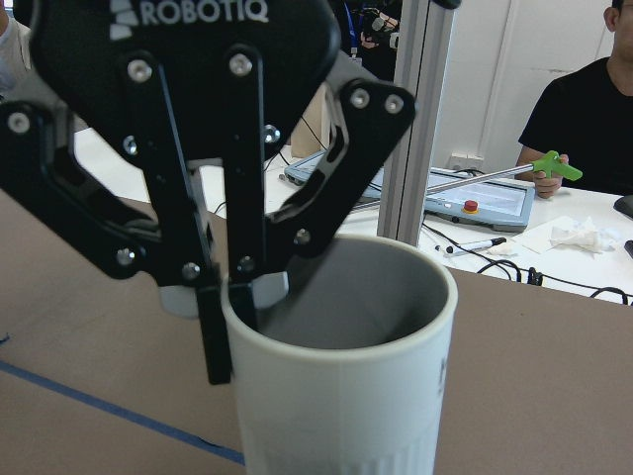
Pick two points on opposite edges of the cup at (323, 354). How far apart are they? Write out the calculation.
Actual span ≈ 7.2 cm
Endpoints: (231, 354), (448, 354)
Span in pixels = 448 - 231 = 217 px
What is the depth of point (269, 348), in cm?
13.6
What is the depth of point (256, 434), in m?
0.156
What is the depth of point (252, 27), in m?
0.125
